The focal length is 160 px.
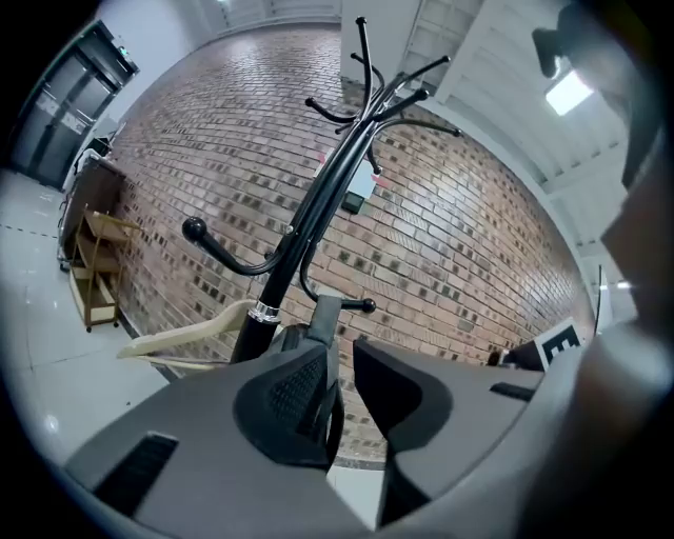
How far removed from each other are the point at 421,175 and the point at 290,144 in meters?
0.727

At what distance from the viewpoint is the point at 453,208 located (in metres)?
0.722

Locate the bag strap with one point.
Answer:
(324,316)

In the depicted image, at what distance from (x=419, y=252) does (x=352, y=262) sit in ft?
1.070

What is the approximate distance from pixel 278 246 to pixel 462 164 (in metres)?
1.214

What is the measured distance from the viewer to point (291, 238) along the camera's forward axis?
0.685 feet

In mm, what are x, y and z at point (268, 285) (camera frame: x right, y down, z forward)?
(-100, 24, 215)

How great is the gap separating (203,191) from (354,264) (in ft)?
2.985

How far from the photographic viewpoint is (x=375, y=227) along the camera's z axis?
0.696 meters

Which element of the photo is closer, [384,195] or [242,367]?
[242,367]

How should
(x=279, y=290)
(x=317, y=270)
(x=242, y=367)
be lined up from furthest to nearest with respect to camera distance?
(x=317, y=270) > (x=279, y=290) > (x=242, y=367)

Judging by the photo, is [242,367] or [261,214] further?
[261,214]

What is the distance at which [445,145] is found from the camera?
0.754 meters

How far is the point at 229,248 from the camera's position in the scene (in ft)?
2.166

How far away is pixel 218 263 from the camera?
652 mm

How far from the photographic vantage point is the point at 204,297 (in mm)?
637

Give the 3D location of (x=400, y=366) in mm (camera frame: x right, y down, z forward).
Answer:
(29, 45, 64)

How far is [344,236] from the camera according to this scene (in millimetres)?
688
